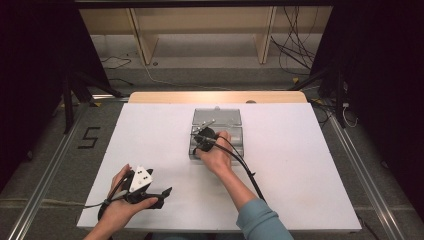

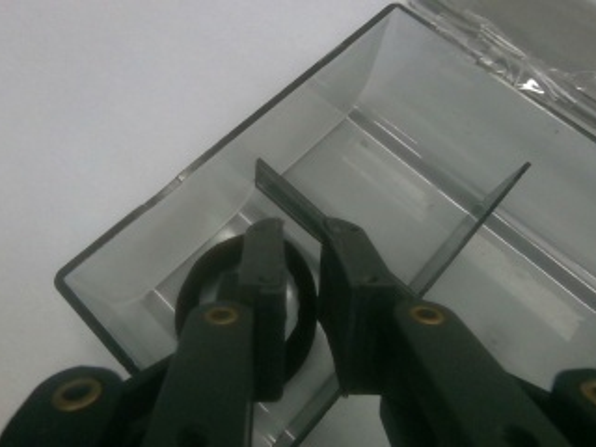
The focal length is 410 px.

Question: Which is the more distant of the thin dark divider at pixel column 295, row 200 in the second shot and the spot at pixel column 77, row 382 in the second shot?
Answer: thin dark divider at pixel column 295, row 200 in the second shot

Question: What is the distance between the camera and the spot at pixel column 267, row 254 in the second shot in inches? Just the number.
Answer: 3.3

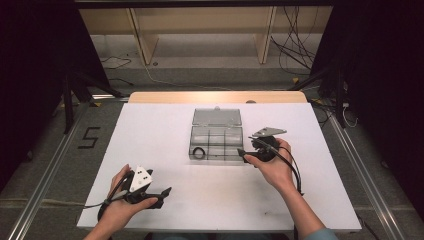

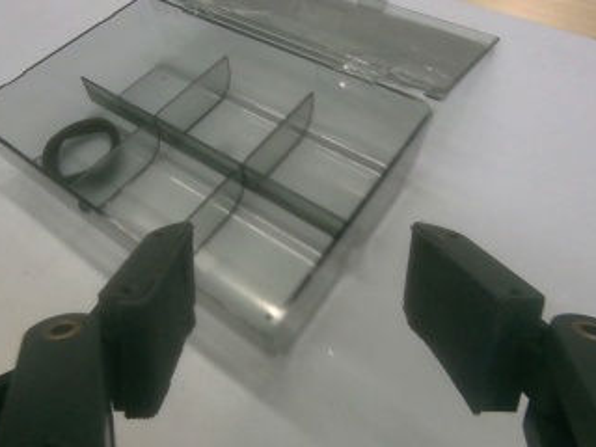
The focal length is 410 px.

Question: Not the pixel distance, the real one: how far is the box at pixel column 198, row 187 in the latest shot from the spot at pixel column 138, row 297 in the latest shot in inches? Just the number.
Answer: 5.8

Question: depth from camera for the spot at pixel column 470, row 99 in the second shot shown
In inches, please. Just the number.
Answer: 5.2

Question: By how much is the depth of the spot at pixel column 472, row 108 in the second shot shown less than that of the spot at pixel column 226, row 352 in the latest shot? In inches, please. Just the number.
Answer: 1.3

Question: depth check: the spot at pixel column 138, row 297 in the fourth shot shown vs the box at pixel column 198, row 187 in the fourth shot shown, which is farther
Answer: box at pixel column 198, row 187 in the fourth shot shown

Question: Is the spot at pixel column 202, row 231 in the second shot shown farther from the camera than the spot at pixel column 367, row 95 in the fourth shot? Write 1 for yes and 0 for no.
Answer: 0

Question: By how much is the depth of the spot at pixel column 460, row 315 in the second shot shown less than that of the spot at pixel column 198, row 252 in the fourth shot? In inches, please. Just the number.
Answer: 2.1

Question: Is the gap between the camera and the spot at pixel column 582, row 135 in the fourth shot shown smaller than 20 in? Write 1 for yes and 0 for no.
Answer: 1

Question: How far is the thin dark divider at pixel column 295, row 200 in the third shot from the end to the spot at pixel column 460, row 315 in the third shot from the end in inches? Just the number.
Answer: 2.6

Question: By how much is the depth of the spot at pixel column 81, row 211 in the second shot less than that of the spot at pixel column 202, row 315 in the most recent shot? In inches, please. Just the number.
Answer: 1.4

